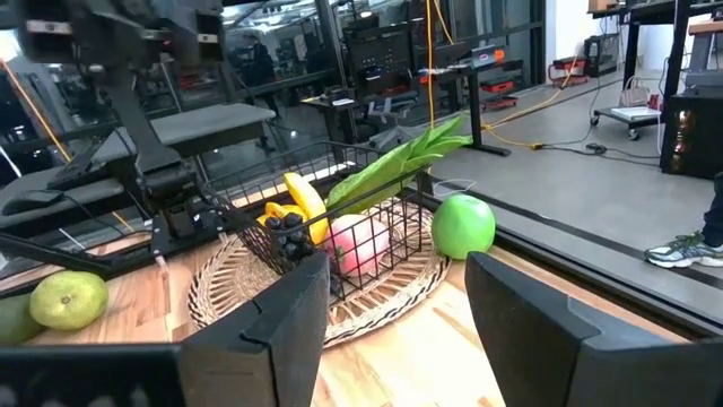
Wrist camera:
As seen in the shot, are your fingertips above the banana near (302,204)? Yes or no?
No

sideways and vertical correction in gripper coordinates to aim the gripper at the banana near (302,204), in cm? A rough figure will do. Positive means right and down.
(-11, 13)

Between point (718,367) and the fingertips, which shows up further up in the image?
The fingertips

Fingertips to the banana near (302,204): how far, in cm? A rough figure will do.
45

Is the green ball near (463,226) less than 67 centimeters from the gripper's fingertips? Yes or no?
Yes

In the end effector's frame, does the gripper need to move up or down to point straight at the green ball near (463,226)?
down

